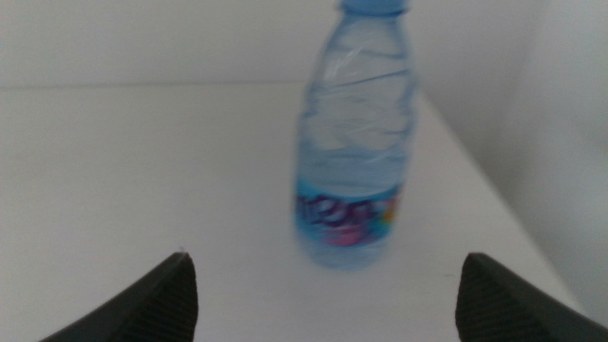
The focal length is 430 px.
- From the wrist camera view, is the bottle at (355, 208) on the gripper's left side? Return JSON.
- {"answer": false}
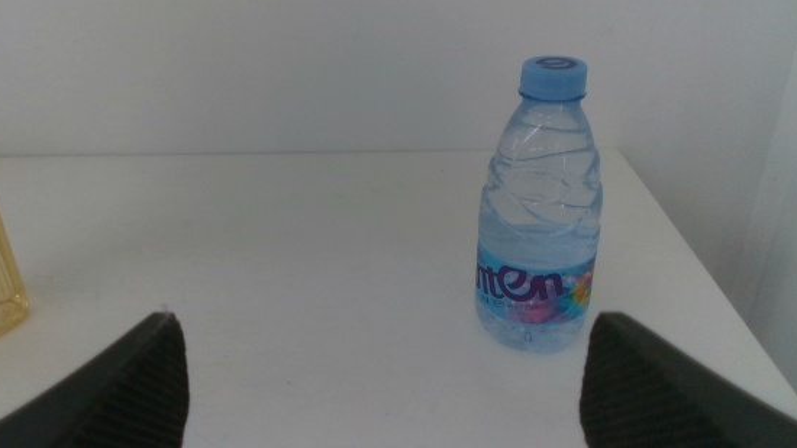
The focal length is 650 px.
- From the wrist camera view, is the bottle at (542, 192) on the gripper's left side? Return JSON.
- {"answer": false}
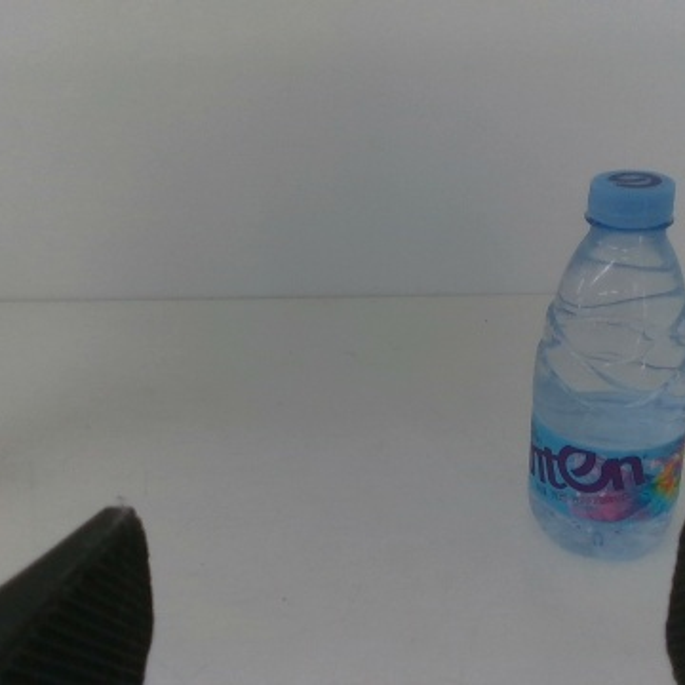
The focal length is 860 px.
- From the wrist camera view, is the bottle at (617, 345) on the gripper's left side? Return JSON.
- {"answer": false}
